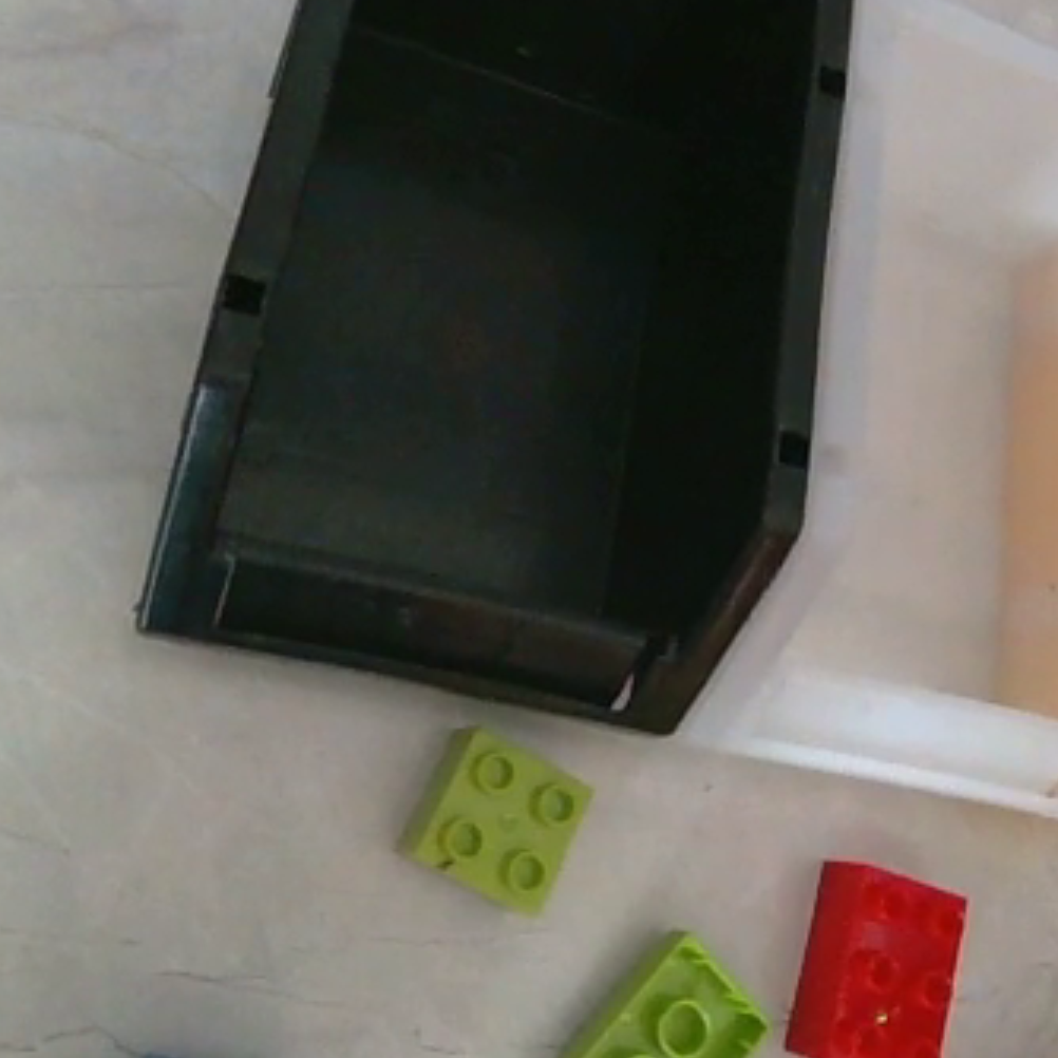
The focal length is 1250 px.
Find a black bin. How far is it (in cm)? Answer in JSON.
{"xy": [492, 308], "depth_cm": 32.1}
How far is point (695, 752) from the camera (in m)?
0.317
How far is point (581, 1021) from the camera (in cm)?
29.1
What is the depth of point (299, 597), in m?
0.249
